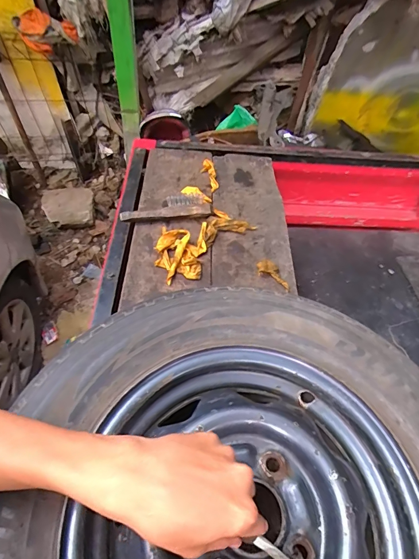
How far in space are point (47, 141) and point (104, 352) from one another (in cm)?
172.7

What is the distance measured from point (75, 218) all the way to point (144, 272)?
50.58 inches

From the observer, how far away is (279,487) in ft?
1.275

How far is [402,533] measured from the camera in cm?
37.0

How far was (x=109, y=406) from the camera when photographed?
0.399 m

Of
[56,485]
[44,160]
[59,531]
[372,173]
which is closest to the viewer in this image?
[56,485]

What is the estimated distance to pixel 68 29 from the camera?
138.9 cm

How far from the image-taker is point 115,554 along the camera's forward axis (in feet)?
1.139

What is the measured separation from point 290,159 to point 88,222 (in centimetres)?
114.2

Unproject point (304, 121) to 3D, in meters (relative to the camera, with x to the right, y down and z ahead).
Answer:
(0.451, -0.749, 1.694)

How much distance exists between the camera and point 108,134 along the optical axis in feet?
5.884

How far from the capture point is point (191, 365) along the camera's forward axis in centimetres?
44.6

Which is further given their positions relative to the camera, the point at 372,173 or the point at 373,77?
the point at 373,77

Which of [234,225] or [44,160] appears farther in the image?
[44,160]

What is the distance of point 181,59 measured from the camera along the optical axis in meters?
1.480

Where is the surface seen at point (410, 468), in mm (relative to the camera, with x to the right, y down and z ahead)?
(216, 202, 382)

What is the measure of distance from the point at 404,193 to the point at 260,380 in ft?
3.532

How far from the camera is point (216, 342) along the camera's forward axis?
0.461 meters

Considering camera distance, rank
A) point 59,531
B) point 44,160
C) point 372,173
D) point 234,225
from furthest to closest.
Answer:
point 44,160
point 372,173
point 234,225
point 59,531

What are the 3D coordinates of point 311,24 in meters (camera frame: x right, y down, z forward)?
(0.410, -1.026, 1.436)

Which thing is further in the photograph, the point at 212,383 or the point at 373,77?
the point at 373,77

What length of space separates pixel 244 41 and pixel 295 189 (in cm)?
70.7

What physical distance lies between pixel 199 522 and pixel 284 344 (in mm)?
258
